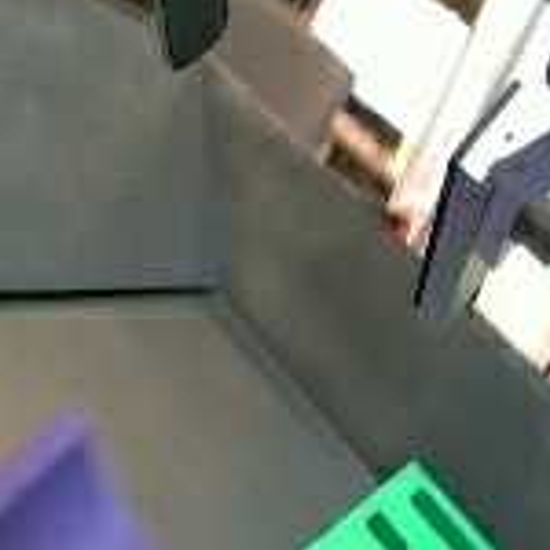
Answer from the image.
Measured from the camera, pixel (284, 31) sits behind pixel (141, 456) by 668 mm.
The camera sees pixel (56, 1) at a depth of 475 mm.
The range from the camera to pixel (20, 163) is 422 mm.
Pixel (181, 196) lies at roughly 582 mm from the camera.
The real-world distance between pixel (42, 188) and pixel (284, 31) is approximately 696 mm.
